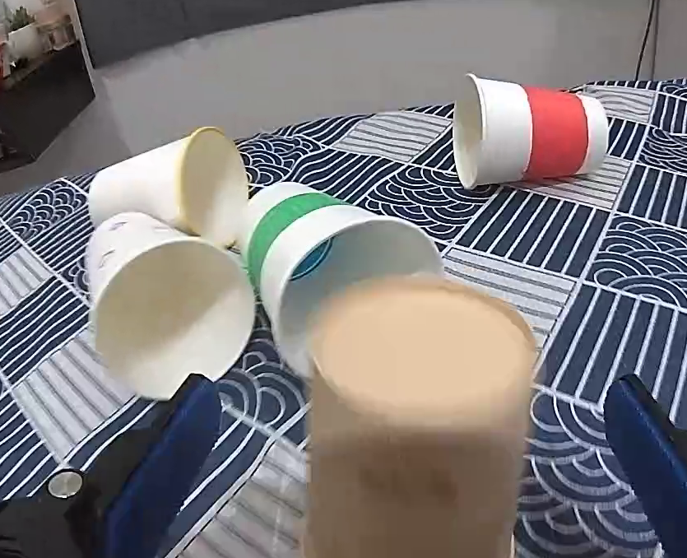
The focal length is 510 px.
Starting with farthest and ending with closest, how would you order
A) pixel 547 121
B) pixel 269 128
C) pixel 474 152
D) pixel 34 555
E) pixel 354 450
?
1. pixel 269 128
2. pixel 474 152
3. pixel 547 121
4. pixel 354 450
5. pixel 34 555

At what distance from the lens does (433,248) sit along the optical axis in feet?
0.637

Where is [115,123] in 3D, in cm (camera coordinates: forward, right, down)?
(98.5, -50.2, -32.2)

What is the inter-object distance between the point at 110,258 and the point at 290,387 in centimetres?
9.5

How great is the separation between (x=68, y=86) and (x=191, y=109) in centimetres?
26.8

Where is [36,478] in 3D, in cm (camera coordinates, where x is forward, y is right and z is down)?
(19.3, -14.6, 9.4)

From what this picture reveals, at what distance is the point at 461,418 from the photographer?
0.313ft

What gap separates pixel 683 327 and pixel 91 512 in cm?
24.0

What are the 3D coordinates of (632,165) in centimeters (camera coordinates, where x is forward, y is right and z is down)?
(31.4, 20.5, -7.9)

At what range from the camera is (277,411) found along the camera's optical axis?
0.684 ft

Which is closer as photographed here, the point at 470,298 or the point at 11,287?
the point at 470,298

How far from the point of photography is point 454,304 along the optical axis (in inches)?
4.85

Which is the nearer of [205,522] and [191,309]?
[205,522]

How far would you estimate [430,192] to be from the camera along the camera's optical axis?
32.3cm

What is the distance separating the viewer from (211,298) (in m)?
0.231

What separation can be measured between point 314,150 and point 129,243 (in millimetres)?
219

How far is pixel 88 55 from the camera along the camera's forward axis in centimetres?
87.9

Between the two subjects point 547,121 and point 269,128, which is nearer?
point 547,121

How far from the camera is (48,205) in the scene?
40.4 cm

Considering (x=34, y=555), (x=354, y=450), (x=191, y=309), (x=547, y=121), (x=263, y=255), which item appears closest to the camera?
(x=34, y=555)

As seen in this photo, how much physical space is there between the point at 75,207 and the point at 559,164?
1.255ft

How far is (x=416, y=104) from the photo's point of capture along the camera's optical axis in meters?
0.988
